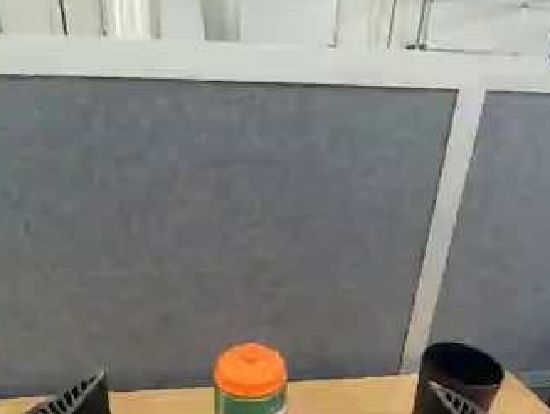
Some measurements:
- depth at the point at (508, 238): 68.7 cm.
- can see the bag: NO.
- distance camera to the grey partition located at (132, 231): 58.3 cm.
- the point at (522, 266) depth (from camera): 70.6 cm.
